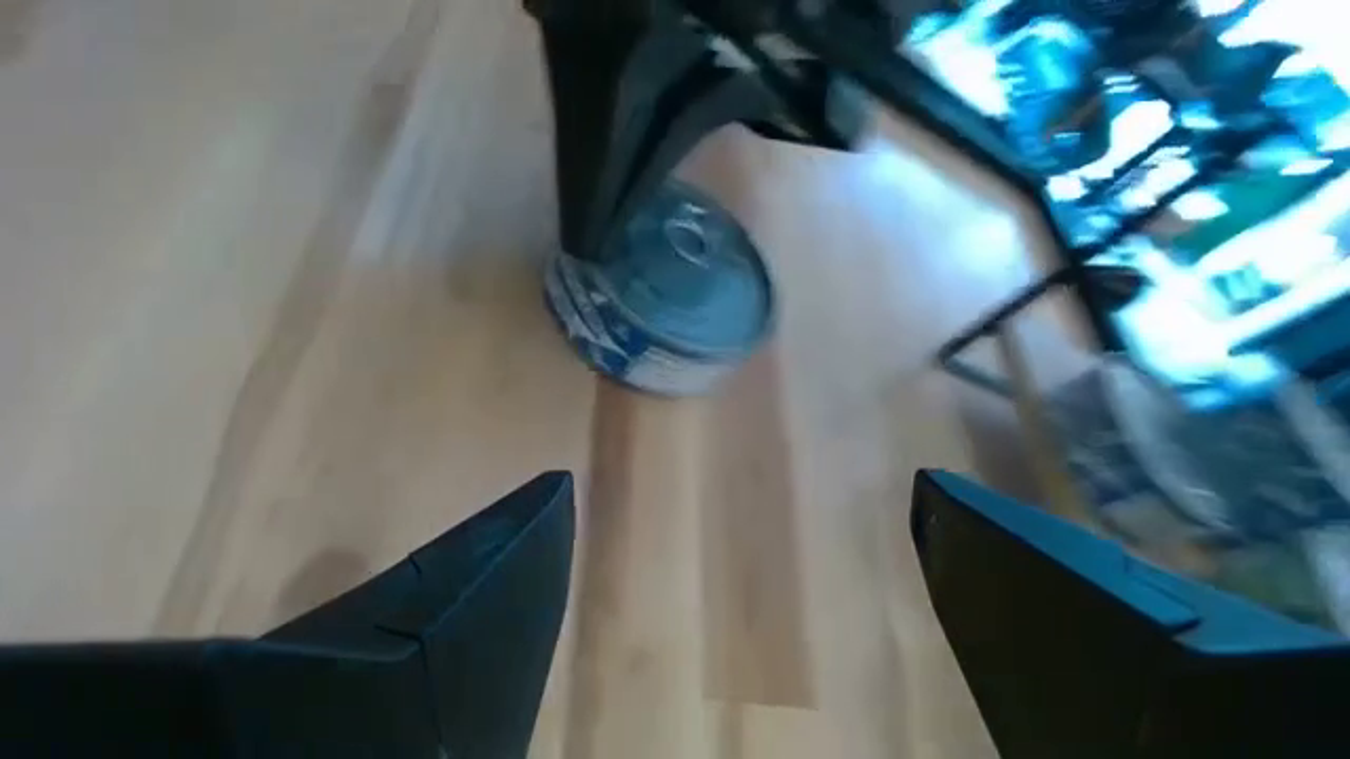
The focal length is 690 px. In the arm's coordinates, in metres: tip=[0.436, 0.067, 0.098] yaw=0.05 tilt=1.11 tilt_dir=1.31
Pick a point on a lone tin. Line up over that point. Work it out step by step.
Lone tin: pixel (659, 296)
Spot straight below the gripper: (522, 659)
Error right in the image ≈ 0.021 m
Error up in the image ≈ 0.119 m
Image right, in the arm's axes = (cos(yaw), sin(yaw)) = (cos(0.05), sin(0.05)) = (0.999, 0.050)
Image up, in the arm's axes = (-sin(yaw), cos(yaw)) = (-0.050, 0.999)
Move = error right × image right + error up × image up = 0.021 × (0.999, 0.050) + 0.119 × (-0.050, 0.999) = (0.015, 0.120) m
New position = tip + move = (0.436, 0.067) + (0.015, 0.120) = (0.451, 0.187) m
Distance to move = √(0.015² + 0.120²) = 0.121 m
Lined up before moving (within 0.02 m)? 0.121 ≥ 0.02, so no
